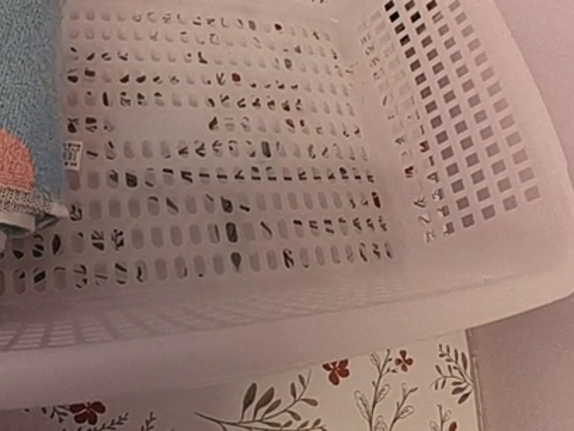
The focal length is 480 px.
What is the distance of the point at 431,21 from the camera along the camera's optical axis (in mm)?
275

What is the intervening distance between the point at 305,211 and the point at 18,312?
0.16 meters

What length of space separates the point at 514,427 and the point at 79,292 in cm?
30.3

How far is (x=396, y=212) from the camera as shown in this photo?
287mm

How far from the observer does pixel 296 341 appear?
126 millimetres

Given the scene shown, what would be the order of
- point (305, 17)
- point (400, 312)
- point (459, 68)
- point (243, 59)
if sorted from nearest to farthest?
point (400, 312) → point (459, 68) → point (243, 59) → point (305, 17)

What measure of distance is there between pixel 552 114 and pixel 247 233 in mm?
224

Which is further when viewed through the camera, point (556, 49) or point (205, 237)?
point (556, 49)

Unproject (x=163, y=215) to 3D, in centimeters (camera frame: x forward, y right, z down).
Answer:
(23.0, -6.1, 0.0)

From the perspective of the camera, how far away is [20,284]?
19.1 centimetres

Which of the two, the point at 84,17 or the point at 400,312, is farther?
the point at 84,17

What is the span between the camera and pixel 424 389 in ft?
0.85

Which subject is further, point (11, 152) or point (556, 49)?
point (556, 49)

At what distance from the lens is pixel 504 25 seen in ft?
0.81

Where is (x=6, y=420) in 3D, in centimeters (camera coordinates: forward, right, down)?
(16.7, -12.0, 8.6)

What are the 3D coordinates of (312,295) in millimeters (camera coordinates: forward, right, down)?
(250, 13, 42)

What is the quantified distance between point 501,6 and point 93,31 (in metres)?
0.30

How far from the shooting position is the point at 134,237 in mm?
221

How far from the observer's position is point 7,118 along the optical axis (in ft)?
0.51

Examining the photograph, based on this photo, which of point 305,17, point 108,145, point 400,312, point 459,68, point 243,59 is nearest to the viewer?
point 400,312

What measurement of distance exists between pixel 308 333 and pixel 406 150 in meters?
0.19

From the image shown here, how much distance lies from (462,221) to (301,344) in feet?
0.54

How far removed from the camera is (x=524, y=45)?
31.2 cm
